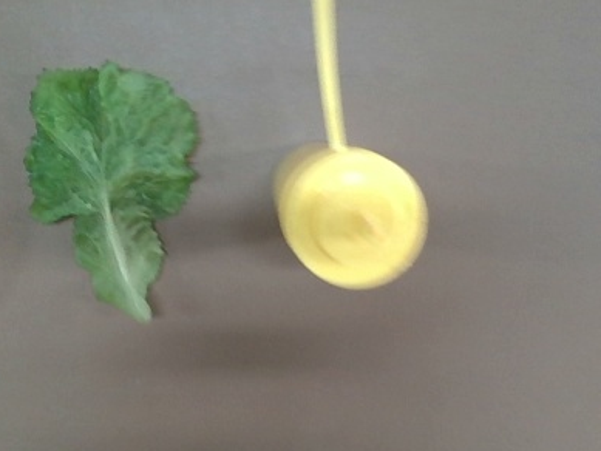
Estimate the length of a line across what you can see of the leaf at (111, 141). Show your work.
True size ≈ 13.2 cm
Edges: (75, 254), (134, 72)
Size in the image = √((134 - 75)² + (254 - 72)²) = 191 px
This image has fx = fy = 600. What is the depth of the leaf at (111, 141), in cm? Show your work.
Distance from the camera = focal length × true size / size in the image = 600 × 13.2 / 191 = 41.5 cm
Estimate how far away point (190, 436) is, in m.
0.474
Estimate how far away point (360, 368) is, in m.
0.462
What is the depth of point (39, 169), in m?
0.416
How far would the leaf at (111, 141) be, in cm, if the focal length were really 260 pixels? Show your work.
Distance from the camera = focal length × true size / size in the image = 260 × 13.2 / 191 = 18.0 cm
